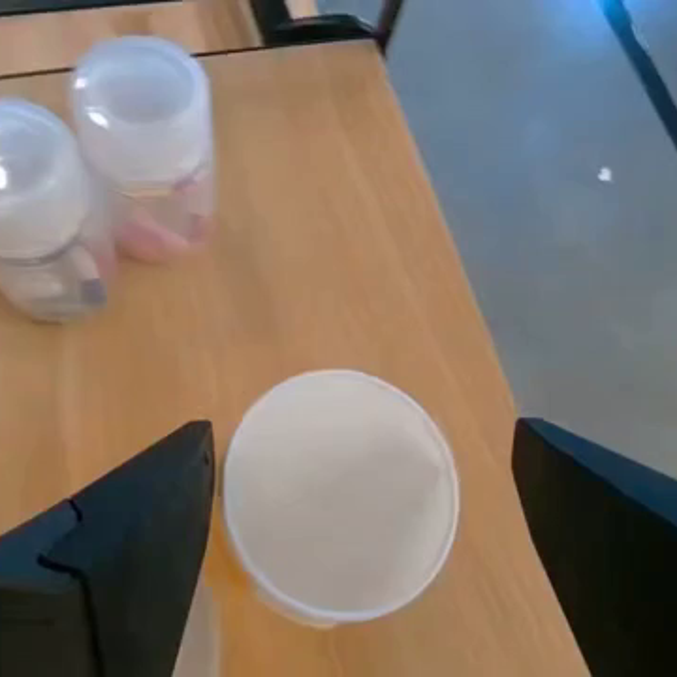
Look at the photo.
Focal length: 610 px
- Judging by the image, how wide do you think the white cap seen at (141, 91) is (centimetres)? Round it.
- 3 centimetres
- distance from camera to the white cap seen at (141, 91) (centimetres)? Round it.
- 14 centimetres
